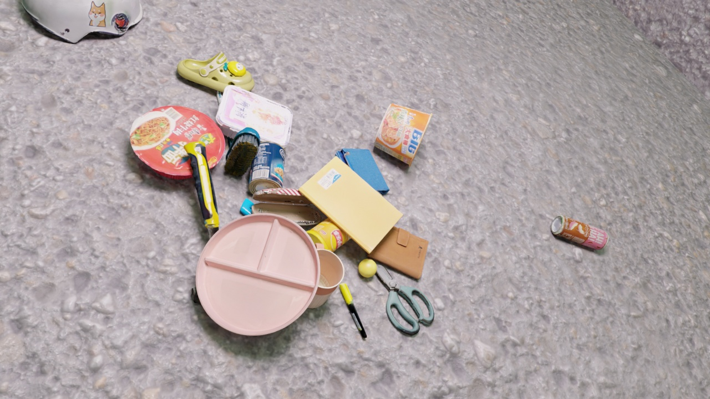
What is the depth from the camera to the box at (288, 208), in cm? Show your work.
Opposite edges: (252, 198), (324, 217)
Real size parallel to the image plane ≈ 16.1 cm
Size in pixels = √((324 − 252)² + (217 − 198)²) = 74 px
Focal length ≈ 510 px
Depth = focal length × real size ÷ size in pixels = 510 × 16.1 ÷ 74 = 111.0 cm
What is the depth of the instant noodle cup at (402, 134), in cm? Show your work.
Opposite edges: (410, 108), (391, 155)
Real size parallel to the image plane ≈ 13.3 cm
Size in pixels = √((410 − 391)² + (155 − 108)²) = 51 px
Depth = focal length × real size ÷ size in pixels = 510 × 13.3 ÷ 51 = 133.0 cm
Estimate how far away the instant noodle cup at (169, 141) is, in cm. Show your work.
Opposite edges: (129, 141), (225, 141)
Real size parallel to the image plane ≈ 20.8 cm
Size in pixels = 225 − 129 = 96 px
Depth = focal length × real size ÷ size in pixels = 510 × 20.8 ÷ 96 = 110.5 cm
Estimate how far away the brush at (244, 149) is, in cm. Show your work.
Opposite edges: (251, 128), (233, 176)
Real size parallel to the image plane ≈ 11.2 cm
Size in pixels = √((251 − 233)² + (176 − 128)²) = 51 px
Depth = focal length × real size ÷ size in pixels = 510 × 11.2 ÷ 51 = 112.0 cm
